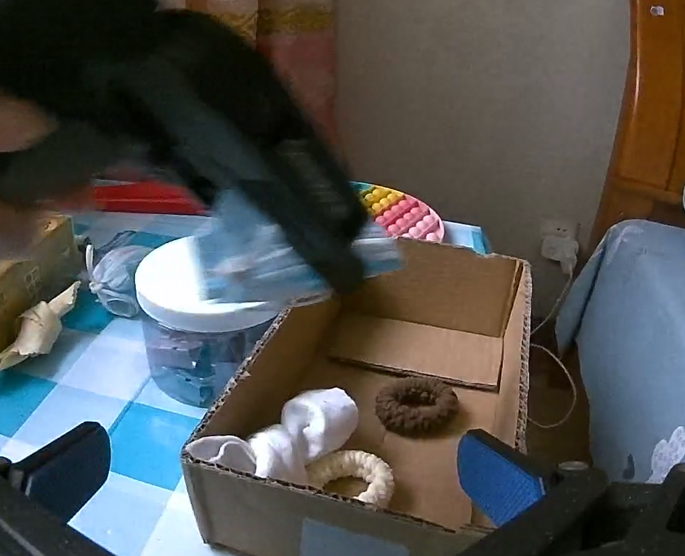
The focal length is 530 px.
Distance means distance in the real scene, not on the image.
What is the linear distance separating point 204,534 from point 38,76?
0.684 feet

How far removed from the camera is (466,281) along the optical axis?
1.243 feet

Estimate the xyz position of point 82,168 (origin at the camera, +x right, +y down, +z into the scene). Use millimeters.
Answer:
(-67, -29, 127)

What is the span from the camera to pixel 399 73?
1.17 meters

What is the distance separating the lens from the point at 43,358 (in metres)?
0.34

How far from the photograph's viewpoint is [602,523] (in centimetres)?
8.0

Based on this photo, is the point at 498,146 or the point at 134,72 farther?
the point at 498,146

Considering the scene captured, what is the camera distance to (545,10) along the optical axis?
104.1cm

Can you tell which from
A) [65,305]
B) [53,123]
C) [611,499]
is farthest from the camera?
[65,305]

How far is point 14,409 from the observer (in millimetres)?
293

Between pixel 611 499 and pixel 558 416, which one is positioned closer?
pixel 611 499

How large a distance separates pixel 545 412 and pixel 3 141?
1188mm

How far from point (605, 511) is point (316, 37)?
1083 millimetres

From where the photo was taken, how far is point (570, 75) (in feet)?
3.58

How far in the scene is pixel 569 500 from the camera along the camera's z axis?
0.08 metres

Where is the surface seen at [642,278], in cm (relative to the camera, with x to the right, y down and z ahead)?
(52.3, -0.6, 83.9)

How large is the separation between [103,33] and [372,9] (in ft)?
3.78

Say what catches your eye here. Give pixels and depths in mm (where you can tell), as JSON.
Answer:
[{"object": "torn tissue box", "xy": [7, 302], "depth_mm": 329}, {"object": "brown scrunchie", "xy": [416, 403], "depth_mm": 327}, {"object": "white-lidded jar", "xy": [200, 331], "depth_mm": 290}, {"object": "cream hair ring", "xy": [356, 468]}, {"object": "mask", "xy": [261, 260]}]
